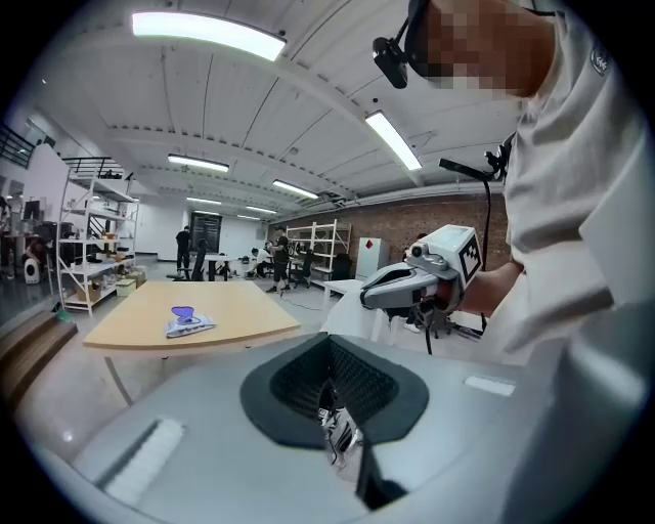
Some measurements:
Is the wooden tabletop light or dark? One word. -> Light
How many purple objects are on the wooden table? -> Just one
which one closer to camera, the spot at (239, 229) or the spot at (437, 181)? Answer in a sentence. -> The spot at (437, 181) is closest.
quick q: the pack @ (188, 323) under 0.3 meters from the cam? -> No.
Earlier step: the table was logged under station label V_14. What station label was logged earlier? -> V_14
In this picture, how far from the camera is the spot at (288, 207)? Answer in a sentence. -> The camera is 5.69 meters from the spot at (288, 207).
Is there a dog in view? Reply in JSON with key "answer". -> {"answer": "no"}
